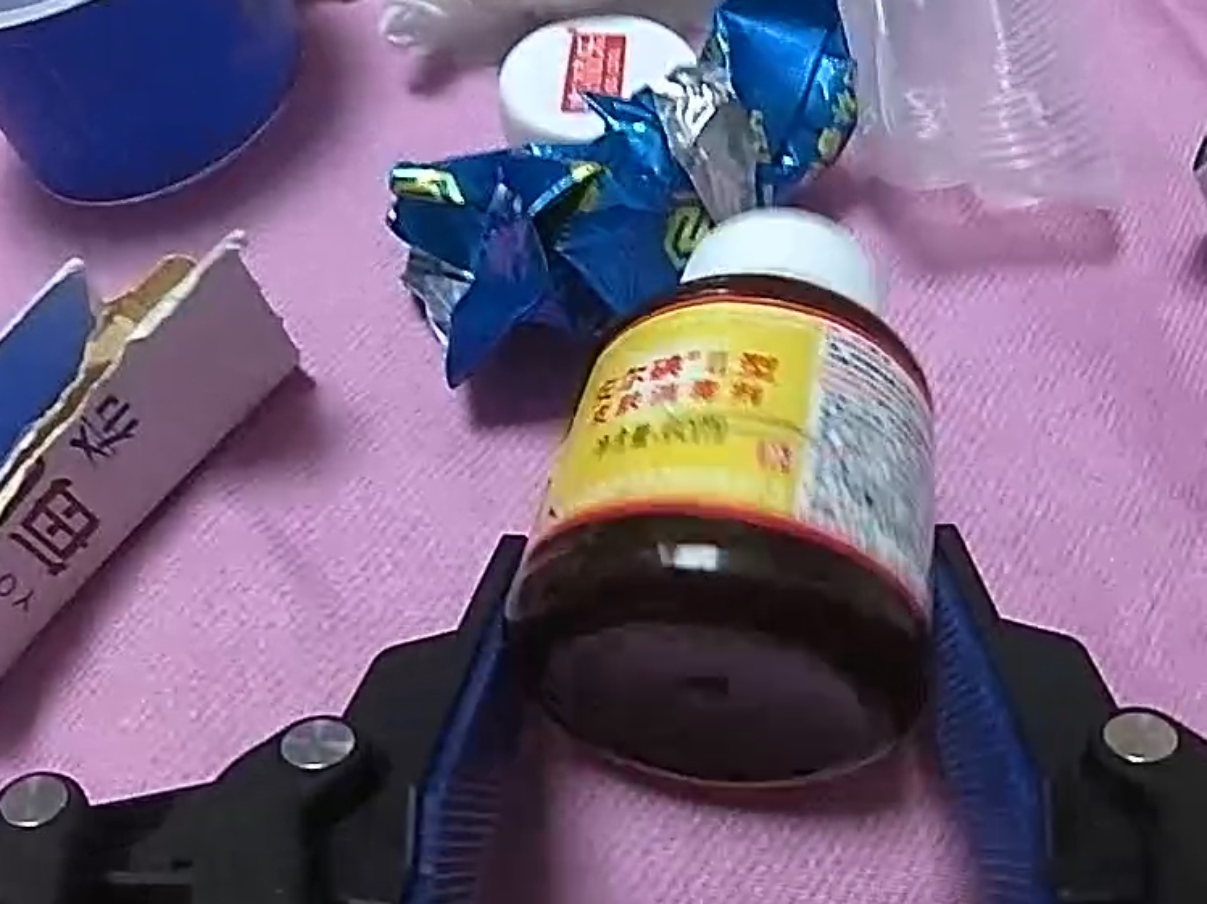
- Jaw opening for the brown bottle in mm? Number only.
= 42
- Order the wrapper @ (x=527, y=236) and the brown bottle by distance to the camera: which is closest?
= brown bottle
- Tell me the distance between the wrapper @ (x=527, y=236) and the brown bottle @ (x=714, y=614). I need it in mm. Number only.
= 62
